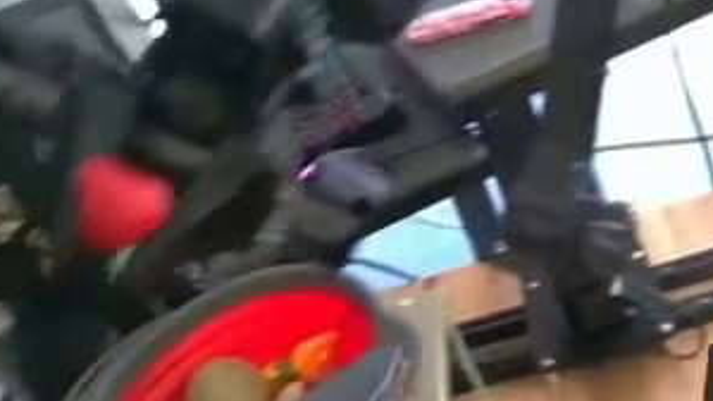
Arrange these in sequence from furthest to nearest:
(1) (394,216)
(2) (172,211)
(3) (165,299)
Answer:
1. (1) (394,216)
2. (3) (165,299)
3. (2) (172,211)

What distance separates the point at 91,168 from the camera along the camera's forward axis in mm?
338

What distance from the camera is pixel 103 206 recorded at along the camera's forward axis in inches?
12.94

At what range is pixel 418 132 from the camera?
3.308 ft

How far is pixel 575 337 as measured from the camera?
0.674 meters

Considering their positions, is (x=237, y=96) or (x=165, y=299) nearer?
(x=237, y=96)

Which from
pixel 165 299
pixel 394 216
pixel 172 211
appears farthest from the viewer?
pixel 394 216

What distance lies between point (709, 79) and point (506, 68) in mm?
2038

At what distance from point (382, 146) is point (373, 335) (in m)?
0.572

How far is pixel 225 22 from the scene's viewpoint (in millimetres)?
348

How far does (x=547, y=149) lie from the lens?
612 mm

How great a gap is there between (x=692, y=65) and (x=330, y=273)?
8.555 ft

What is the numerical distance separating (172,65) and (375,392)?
0.301 metres

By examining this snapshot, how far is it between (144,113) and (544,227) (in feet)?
1.160

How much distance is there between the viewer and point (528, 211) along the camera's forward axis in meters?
0.620

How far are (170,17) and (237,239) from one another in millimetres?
101

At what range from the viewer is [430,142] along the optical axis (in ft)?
3.226

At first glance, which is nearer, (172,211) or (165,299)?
(172,211)

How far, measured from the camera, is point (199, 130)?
358mm

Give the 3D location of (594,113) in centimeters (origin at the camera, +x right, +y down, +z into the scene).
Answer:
(19.2, -7.1, 60.5)

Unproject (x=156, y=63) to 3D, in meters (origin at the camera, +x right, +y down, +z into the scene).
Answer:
(-0.086, -0.060, 0.368)

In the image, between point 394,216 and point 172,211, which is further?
point 394,216

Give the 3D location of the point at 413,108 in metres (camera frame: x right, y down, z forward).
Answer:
(0.081, -0.123, 1.052)
